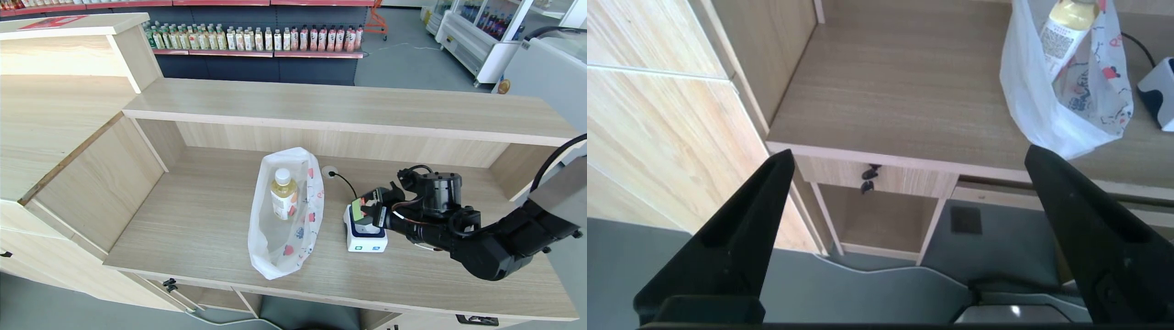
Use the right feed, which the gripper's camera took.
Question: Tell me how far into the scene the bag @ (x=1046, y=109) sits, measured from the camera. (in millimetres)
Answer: 414mm

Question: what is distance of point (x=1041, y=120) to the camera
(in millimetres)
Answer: 425mm

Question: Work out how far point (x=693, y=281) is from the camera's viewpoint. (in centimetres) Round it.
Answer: 7cm

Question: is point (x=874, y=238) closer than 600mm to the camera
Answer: no

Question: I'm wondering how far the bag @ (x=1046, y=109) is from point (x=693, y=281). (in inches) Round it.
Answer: 18in

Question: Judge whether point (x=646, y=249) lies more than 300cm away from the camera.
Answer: no

